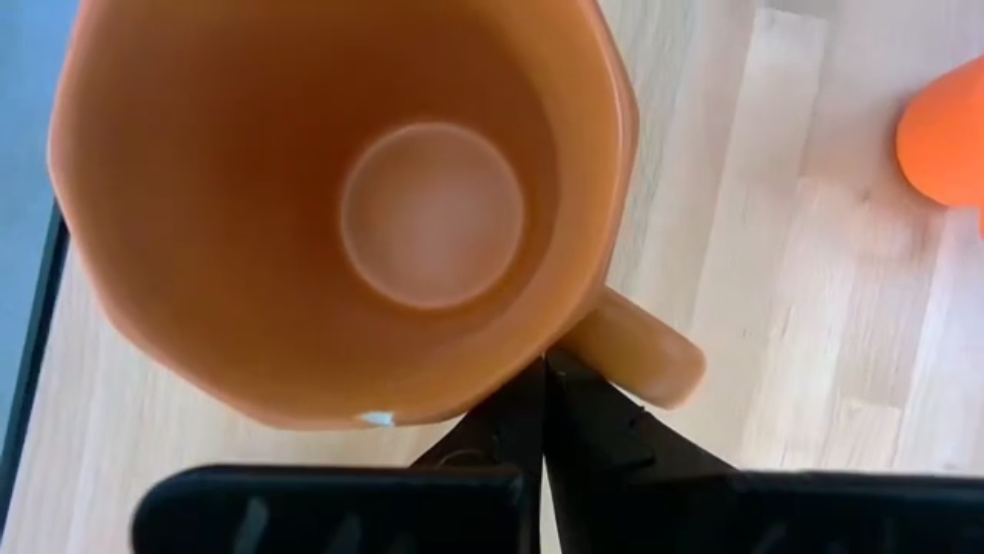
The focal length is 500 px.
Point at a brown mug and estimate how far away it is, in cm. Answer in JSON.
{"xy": [340, 200], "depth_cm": 15.8}
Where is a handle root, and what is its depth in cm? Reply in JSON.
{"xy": [592, 333], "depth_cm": 10.0}
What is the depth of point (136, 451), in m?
0.315
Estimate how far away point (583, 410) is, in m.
0.074
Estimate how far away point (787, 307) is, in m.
0.312
